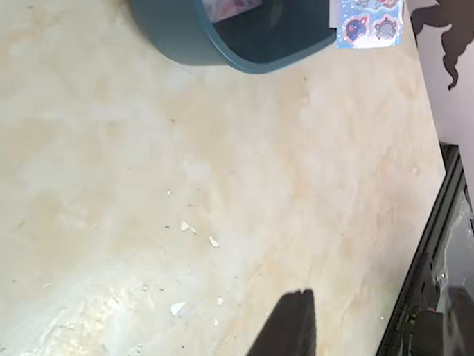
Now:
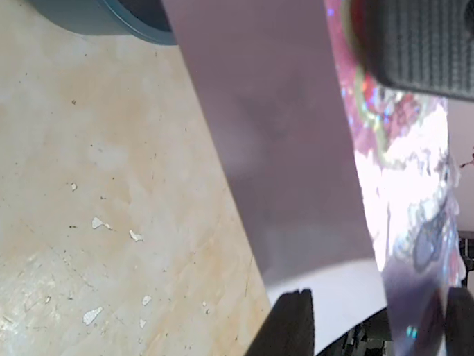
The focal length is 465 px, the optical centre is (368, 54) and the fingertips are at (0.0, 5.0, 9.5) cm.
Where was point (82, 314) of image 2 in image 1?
[170, 305]
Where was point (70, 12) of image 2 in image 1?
[176, 43]
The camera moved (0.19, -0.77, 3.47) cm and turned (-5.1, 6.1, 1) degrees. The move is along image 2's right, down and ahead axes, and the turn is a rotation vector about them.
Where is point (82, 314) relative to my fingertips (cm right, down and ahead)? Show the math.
In image 1: (170, 305)
Lens distortion: small
Corrected for the turn = (170, 305) rotated by (5.1, -6.1, -1) degrees = (123, 269)
Parallax in y = 269 − 314 = -45 px
Pixels from centre = 269 − 54 = 215 px
Depth = (focal length × move down − pixels from centre × move ahead) ÷ parallax = (465 × (-0.77) − 215 × 3.47) ÷ (-45) = (-358.05 − 746.05) ÷ (-45) = -1104.1 ÷ (-45) = 24.5 cm
Right of the camera ≈ -15.2 cm
Down from the camera ≈ 12.9 cm
From the fingertips = (right, down, depth) − fingertips = (-15.2, 12.9, 24.5) − (0.0, 5.0, 9.5) = (-15.2, 7.9, 15.0) cm
Is that point where the fingertips would close? no
